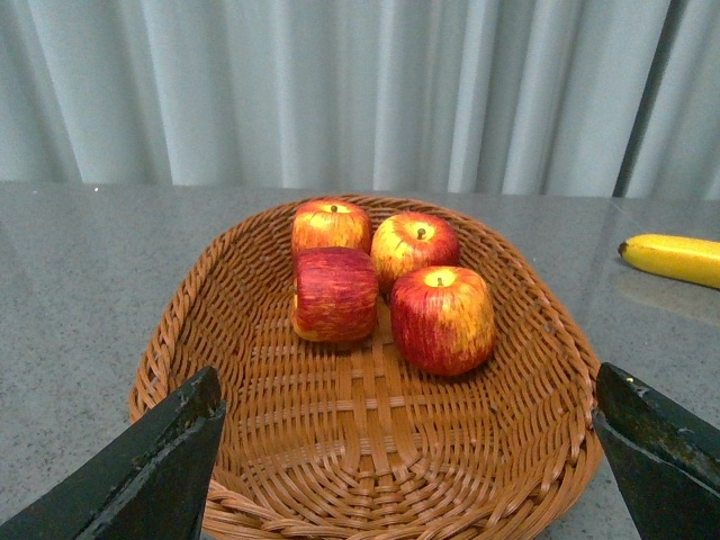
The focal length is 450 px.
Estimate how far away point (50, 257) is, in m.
0.467
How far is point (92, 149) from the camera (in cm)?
63.7
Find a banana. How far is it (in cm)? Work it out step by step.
Location: (678, 258)
Opposite edges: (667, 276), (675, 236)
Size in pixels = sqrt((675 - 667)^2 + (276 - 236)^2) = 41 px
True size: about 4.0 cm
Depth = focal length * true size / size in pixels = 450 * 4.0 / 41 = 43.9 cm
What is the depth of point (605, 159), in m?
0.625
